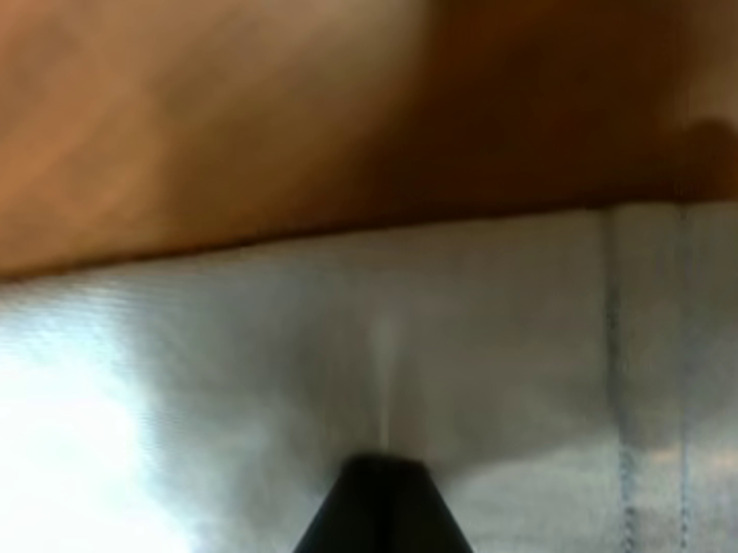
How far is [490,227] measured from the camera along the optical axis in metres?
0.070

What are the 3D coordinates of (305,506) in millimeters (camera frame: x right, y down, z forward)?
(-9, 33, 98)

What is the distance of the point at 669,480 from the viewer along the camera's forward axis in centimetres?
8.3

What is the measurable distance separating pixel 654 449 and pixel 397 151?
0.048 m

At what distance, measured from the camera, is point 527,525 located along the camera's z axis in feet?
0.302

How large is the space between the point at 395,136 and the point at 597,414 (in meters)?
0.041

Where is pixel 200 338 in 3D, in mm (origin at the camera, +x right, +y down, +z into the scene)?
(-21, 8, 84)

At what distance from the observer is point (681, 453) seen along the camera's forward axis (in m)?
0.080

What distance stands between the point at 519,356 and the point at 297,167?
3.3 cm

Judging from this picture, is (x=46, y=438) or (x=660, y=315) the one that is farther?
(x=46, y=438)

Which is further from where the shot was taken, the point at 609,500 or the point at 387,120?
the point at 609,500

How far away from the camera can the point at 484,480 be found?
89 mm

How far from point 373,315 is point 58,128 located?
0.131 ft

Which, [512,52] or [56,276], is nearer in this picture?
[512,52]

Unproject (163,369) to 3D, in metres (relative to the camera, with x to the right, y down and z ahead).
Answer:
(-0.027, 0.012, 0.087)

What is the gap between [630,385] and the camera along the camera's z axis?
7.6cm

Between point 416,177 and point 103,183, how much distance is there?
0.115 ft

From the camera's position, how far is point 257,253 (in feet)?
0.250

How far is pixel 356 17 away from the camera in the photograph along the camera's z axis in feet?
0.198

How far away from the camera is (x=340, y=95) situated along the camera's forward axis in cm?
6.5

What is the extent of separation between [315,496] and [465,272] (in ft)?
0.142
